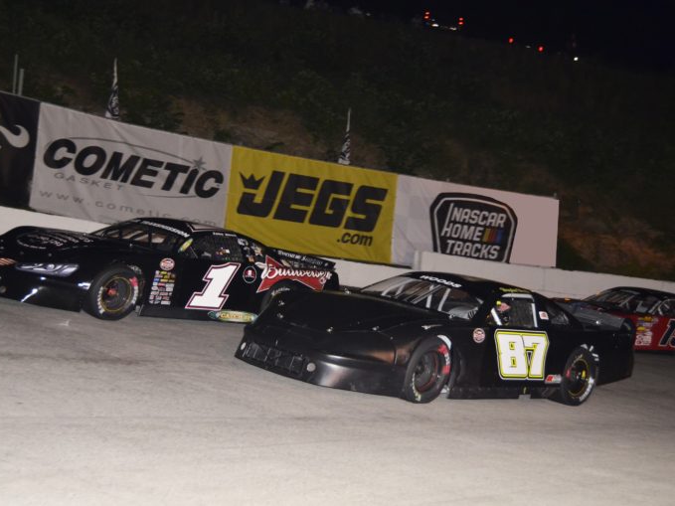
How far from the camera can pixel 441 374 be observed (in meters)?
8.03

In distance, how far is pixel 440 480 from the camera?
564 centimetres

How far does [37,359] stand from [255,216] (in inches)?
473

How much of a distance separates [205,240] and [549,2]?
36976 millimetres

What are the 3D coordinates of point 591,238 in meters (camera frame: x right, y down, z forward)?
(8.27, -0.48, 27.96)

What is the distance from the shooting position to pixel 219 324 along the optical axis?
1111 cm

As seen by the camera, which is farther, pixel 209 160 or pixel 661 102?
pixel 661 102

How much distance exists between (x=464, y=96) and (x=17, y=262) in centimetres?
2651

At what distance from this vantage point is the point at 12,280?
902 centimetres

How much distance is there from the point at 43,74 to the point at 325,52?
36.5 feet

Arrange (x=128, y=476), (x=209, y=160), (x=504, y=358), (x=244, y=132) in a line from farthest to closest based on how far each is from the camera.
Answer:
1. (x=244, y=132)
2. (x=209, y=160)
3. (x=504, y=358)
4. (x=128, y=476)

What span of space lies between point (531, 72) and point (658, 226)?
31.7ft

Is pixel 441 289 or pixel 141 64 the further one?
pixel 141 64

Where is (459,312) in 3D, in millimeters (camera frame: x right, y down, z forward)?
(1228, 599, 8627)

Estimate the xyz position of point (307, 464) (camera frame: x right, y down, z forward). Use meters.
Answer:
(-0.19, 1.37, 5.54)

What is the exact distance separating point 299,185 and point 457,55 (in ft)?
59.8

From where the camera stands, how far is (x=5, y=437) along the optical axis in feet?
16.5

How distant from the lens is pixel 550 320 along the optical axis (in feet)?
30.3

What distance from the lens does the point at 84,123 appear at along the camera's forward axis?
1756 centimetres

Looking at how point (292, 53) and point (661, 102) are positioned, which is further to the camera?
point (661, 102)

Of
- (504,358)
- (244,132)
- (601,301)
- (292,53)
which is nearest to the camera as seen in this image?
(504,358)

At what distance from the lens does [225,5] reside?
105 ft

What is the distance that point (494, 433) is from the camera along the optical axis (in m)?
7.34
